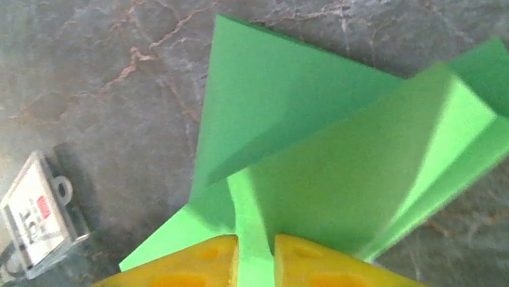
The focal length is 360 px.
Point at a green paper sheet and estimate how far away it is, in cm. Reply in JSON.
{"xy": [330, 150], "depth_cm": 7.8}
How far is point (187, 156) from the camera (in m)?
0.13
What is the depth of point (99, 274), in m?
0.20
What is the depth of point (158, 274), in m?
0.07
